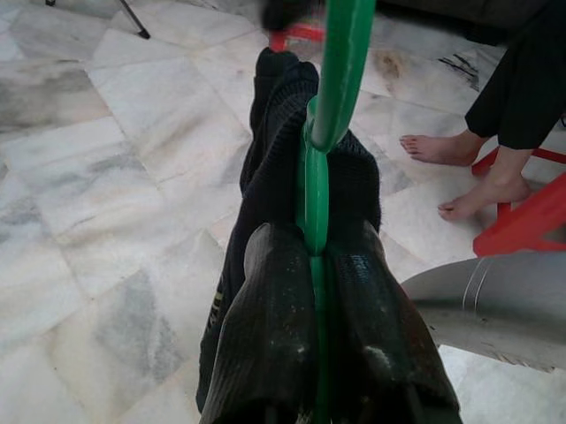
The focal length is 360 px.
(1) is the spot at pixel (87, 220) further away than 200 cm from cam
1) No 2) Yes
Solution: 1
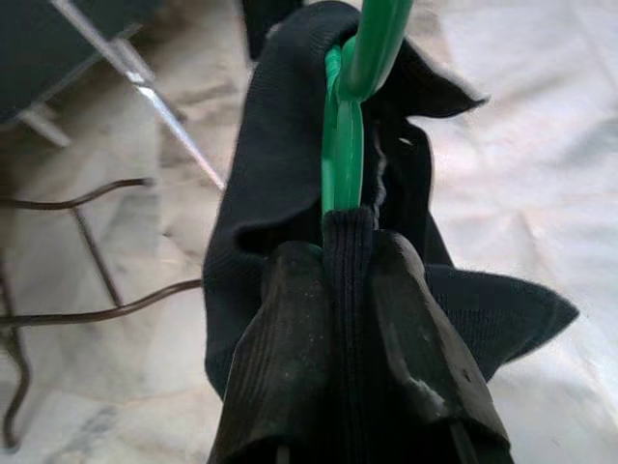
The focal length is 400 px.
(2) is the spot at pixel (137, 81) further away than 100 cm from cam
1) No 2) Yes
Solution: 1
